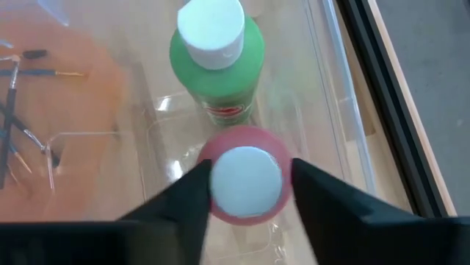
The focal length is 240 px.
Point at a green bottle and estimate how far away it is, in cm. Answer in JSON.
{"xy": [217, 43], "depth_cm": 9.4}
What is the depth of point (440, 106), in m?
1.093
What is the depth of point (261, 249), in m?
0.244
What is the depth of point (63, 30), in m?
0.270
